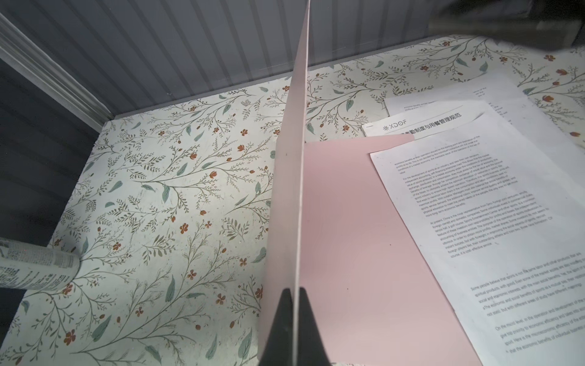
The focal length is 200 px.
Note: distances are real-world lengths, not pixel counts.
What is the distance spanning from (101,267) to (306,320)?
1.449 ft

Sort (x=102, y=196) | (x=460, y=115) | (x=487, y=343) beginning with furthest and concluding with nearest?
(x=102, y=196), (x=460, y=115), (x=487, y=343)

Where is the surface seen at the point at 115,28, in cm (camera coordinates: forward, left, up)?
(43.1, 37.3, 30.4)

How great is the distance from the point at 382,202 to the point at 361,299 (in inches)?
5.17

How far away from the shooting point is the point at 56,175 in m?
0.47

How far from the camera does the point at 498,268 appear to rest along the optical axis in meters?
0.25

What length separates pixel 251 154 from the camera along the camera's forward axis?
409mm

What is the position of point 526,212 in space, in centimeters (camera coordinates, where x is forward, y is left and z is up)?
(27.5, -31.3, -3.6)

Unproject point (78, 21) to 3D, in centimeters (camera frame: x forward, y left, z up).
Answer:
(41.4, 43.3, 30.5)

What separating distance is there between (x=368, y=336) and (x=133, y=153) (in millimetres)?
560

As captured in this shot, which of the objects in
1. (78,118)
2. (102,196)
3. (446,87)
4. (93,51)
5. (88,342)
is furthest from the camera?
(78,118)

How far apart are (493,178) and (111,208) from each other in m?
0.67

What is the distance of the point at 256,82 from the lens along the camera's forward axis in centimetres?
53.9

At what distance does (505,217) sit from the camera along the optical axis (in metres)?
0.28

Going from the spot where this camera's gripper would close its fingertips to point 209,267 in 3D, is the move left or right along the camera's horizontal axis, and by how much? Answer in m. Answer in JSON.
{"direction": "left", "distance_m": 0.128}

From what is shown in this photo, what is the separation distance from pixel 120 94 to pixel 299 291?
2.322ft

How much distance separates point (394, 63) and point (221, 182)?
0.44 metres

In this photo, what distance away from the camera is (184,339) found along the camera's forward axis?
277 millimetres

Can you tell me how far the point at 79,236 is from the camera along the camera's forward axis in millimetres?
389

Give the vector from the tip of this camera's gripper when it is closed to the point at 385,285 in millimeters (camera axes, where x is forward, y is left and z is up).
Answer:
(169, -119, -71)

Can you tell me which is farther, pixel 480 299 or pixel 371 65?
pixel 371 65

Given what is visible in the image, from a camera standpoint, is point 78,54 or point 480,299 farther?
point 78,54

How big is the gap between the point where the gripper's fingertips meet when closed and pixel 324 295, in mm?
199

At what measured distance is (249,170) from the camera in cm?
39.1

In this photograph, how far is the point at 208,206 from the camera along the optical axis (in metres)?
0.37

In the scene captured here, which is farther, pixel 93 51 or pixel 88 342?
pixel 93 51

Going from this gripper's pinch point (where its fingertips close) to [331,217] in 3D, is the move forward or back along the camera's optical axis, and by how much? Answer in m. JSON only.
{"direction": "forward", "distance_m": 0.221}
